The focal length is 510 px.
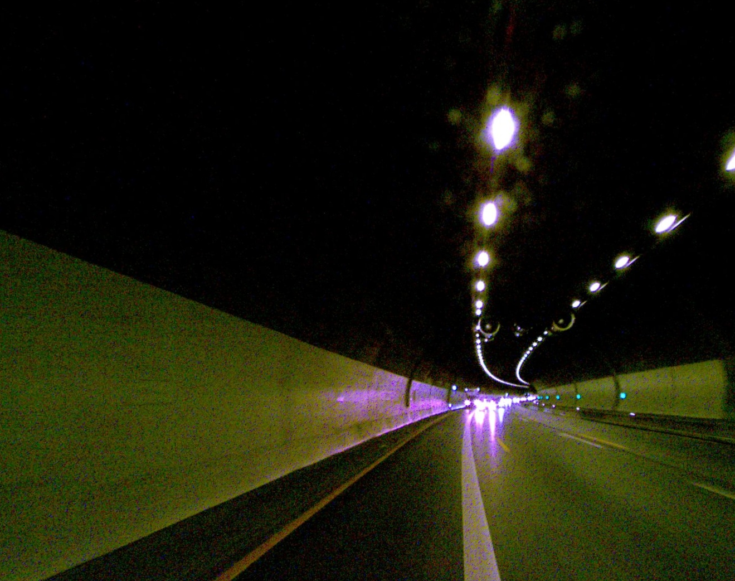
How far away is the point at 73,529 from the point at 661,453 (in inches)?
545

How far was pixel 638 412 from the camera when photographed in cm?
3371

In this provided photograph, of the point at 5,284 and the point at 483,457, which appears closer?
the point at 5,284

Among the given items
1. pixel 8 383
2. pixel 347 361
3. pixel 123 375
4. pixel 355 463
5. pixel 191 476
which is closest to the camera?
pixel 8 383

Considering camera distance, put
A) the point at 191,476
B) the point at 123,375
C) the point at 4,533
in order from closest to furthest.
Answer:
the point at 4,533
the point at 123,375
the point at 191,476

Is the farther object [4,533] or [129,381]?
[129,381]

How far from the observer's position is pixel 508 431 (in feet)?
78.1

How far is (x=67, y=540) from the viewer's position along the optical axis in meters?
5.08

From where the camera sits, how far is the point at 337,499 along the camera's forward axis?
327 inches

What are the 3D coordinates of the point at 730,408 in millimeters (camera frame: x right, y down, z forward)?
(17395, 5317, 21121)

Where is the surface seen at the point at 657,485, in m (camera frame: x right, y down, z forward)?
(5.37, 3.49, 8.12)

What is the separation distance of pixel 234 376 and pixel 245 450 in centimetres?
138

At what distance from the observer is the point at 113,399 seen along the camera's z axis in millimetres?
6264

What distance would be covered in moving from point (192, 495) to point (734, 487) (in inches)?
356

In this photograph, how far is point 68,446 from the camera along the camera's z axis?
18.1 ft

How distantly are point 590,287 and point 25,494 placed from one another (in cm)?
2713

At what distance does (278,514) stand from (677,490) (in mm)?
6775

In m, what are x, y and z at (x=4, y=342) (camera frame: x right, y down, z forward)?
(-3.04, 0.52, 4.99)

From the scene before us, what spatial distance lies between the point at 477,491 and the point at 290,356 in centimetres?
544

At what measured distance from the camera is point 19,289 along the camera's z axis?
5078 millimetres

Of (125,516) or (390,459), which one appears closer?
(125,516)

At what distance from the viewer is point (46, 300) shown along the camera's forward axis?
5.37m

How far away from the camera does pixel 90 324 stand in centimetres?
593
